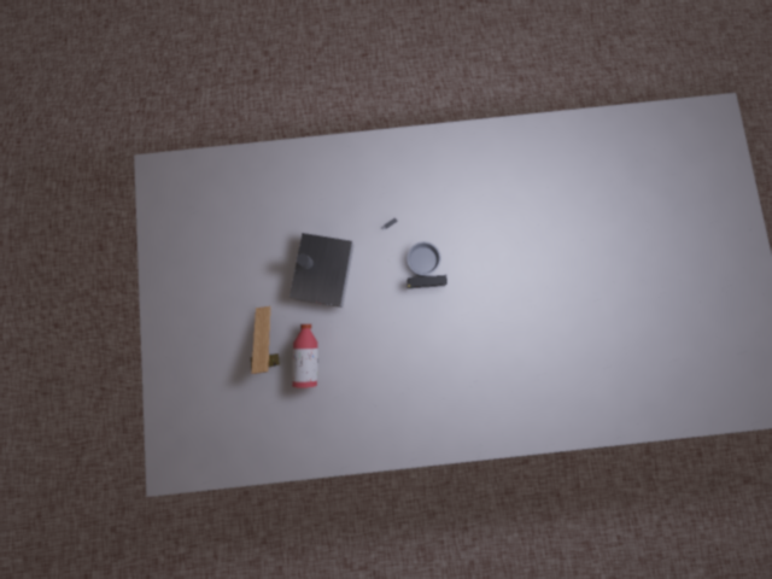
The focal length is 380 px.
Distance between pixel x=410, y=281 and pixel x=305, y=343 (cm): 32.4
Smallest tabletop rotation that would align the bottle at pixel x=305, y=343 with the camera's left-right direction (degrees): 90
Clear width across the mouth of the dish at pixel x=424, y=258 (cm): 8.6
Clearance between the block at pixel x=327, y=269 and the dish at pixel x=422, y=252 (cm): 15.5
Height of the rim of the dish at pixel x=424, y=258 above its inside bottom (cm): 2.7
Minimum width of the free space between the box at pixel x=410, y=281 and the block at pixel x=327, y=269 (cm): 16.5
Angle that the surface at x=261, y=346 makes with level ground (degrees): 24
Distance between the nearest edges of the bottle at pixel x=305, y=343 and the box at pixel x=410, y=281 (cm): 28.2
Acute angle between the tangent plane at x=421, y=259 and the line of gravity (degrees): 90
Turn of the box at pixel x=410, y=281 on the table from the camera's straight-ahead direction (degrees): 88
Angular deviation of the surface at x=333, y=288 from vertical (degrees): 90
